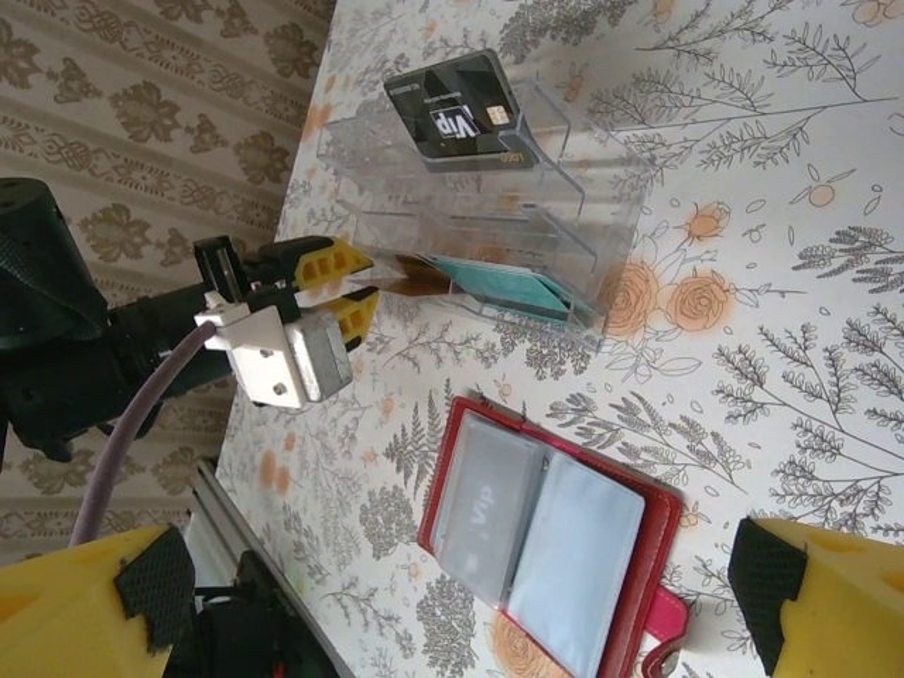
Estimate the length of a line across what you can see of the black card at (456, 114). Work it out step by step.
Physical size ≈ 5.3 cm
Opposite edges: (440, 64), (475, 169)
Size in pixels = √((475 - 440)² + (169 - 64)²) = 111 px
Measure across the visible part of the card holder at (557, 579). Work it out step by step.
Physical size ≈ 10.1 cm
Opposite edges: (522, 627), (597, 455)
Size in pixels = √((597 - 522)² + (627 - 455)²) = 188 px
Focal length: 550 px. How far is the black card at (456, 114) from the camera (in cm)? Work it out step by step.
Depth = focal length · physical size / size in pixels = 550 · 5.3 / 111 = 26.3 cm
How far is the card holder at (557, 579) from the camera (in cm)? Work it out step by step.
Depth = focal length · physical size / size in pixels = 550 · 10.1 / 188 = 29.5 cm
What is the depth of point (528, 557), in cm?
29.4
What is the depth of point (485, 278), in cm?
30.5
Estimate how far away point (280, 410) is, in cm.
57.4
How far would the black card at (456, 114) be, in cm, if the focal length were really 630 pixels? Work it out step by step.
Depth = focal length · physical size / size in pixels = 630 · 5.3 / 111 = 30.1 cm
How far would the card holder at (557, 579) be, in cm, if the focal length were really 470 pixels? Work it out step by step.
Depth = focal length · physical size / size in pixels = 470 · 10.1 / 188 = 25.2 cm
